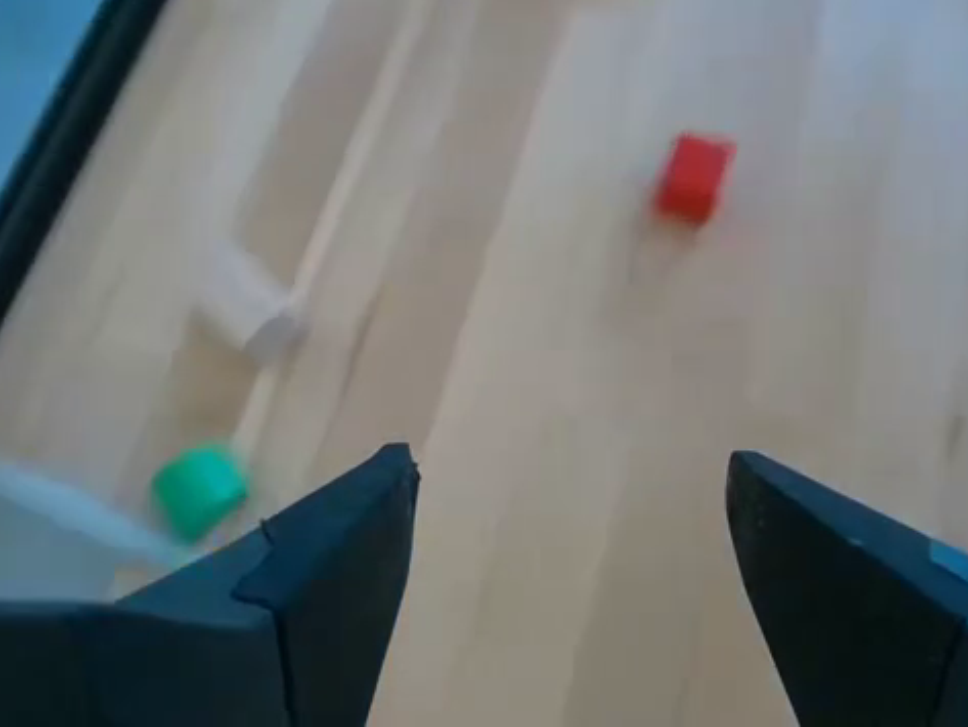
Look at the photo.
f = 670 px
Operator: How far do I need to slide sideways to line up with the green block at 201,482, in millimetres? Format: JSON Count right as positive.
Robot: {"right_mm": -155}
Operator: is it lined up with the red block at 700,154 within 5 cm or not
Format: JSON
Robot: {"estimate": false}
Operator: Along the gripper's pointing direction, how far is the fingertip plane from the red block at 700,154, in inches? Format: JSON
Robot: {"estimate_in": 9.9}
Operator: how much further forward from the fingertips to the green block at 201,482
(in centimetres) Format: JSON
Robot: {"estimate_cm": 17.0}
